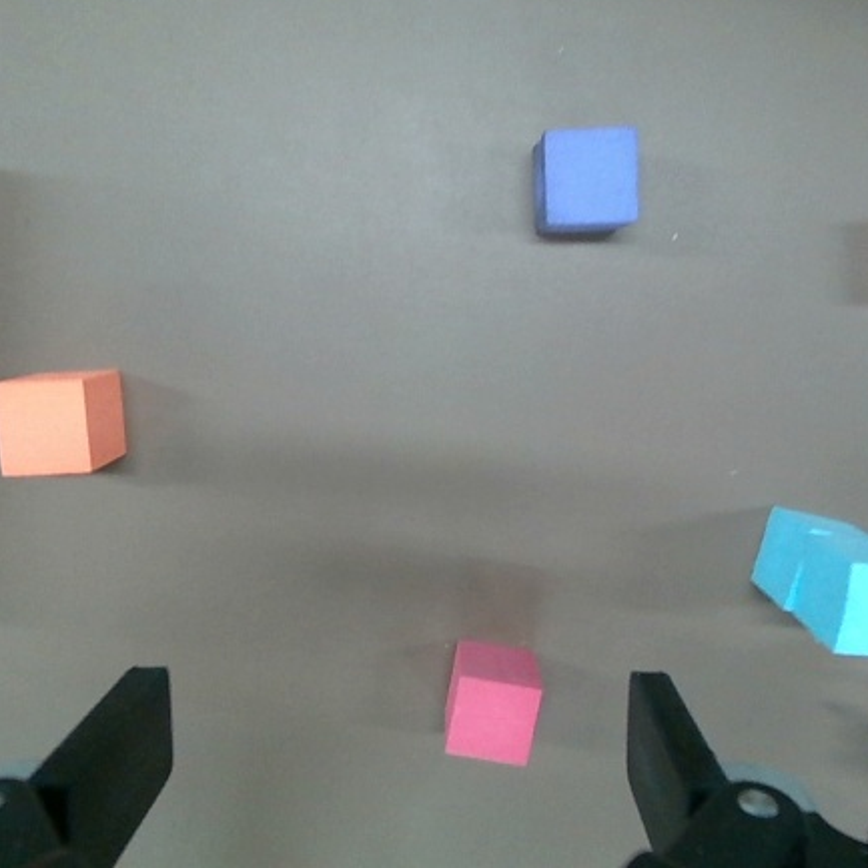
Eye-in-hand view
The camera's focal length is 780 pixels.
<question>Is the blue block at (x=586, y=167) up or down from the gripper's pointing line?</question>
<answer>Move up.</answer>
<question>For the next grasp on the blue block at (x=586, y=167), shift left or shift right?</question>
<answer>Pretty sure it's right.</answer>
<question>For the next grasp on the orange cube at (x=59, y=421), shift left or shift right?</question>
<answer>Pretty sure it's left.</answer>
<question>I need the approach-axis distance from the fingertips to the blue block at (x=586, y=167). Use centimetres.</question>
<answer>34.3 centimetres or so.</answer>
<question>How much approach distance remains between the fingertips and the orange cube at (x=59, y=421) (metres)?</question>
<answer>Around 0.343 metres to go.</answer>
